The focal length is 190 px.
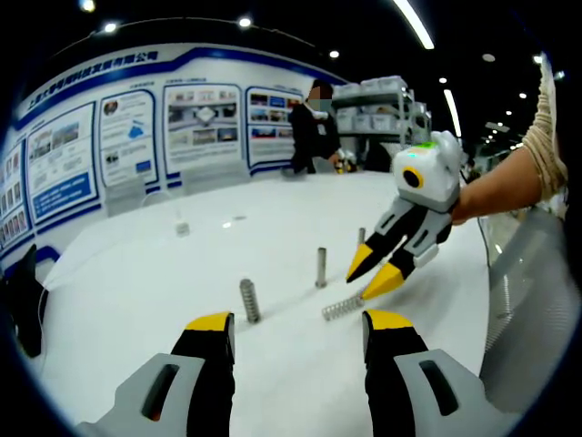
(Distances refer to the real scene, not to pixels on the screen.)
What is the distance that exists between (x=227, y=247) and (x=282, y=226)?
0.15 m

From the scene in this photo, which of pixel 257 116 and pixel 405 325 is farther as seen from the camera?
pixel 257 116

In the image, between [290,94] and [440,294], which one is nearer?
[440,294]

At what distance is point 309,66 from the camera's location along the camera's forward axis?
92.51 inches

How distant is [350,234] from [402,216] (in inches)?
8.20

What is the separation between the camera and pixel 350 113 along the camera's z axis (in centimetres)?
263.2

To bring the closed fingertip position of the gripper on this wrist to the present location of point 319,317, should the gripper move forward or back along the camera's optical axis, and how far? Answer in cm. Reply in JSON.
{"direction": "forward", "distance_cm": 8.9}

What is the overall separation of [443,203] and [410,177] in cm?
4.6

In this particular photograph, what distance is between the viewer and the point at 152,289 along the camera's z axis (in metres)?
0.23

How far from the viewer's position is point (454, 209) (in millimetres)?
170

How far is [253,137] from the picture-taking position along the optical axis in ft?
7.21

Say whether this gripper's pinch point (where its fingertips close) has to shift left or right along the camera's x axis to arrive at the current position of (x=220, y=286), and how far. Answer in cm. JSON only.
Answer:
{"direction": "left", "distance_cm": 11.2}

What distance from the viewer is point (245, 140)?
7.047 ft

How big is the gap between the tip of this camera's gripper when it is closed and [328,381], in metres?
0.09

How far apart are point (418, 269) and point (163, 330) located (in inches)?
15.11

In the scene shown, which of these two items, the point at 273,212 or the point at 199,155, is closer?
the point at 273,212

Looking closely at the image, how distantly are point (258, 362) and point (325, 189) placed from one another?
31.43 inches

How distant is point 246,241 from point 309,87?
9.903 ft

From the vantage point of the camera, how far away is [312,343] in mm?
169

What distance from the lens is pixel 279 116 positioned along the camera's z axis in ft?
7.63

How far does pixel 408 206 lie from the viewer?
0.681 feet

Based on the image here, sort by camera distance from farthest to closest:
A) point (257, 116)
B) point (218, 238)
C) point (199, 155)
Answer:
point (257, 116), point (199, 155), point (218, 238)

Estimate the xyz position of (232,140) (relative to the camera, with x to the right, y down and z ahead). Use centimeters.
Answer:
(-73.0, -96.5, 204.4)

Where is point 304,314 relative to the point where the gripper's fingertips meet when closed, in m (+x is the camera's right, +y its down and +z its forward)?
(0.008, 0.050, 0.095)

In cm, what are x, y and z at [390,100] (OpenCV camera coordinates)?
(135.9, -172.7, 208.2)

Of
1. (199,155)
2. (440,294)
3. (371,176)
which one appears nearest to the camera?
(440,294)

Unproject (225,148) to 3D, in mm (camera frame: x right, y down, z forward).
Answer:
(-794, -858, 2028)
